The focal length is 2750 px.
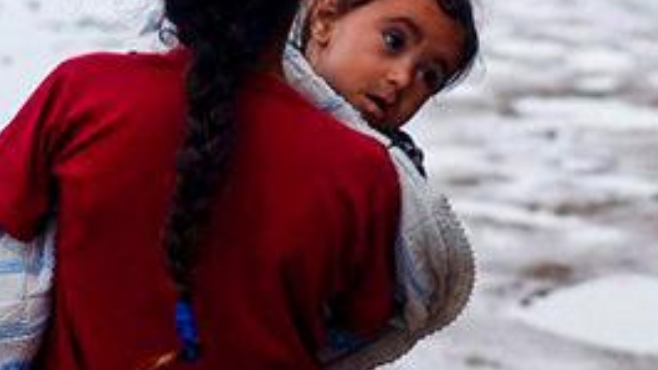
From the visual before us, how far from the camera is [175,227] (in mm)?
2617

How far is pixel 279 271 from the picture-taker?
2.68m

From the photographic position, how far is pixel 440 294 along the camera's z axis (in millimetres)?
2794

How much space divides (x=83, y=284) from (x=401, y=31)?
0.43m

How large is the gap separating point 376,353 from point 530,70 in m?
5.88

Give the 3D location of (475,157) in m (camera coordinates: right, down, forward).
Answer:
(0.40, -0.07, 7.50)

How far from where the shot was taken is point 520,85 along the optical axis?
8444 millimetres

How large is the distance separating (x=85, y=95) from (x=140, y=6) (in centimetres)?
18

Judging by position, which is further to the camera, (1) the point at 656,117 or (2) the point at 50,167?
(1) the point at 656,117

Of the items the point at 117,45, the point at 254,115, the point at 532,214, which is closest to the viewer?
the point at 254,115

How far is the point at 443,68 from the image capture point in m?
2.87

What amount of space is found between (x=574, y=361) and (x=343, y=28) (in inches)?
117

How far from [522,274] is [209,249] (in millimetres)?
3785

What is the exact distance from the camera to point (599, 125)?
7980mm

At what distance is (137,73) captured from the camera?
266 cm

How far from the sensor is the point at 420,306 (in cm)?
279

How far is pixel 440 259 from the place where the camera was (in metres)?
2.75

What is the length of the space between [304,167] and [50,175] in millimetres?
248

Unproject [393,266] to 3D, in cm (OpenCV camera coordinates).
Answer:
(6, 8, 275)

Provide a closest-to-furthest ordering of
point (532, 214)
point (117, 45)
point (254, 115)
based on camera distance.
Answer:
point (254, 115) → point (532, 214) → point (117, 45)

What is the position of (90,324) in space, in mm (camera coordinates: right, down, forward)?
(-237, 138, 2732)

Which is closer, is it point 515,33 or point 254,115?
point 254,115
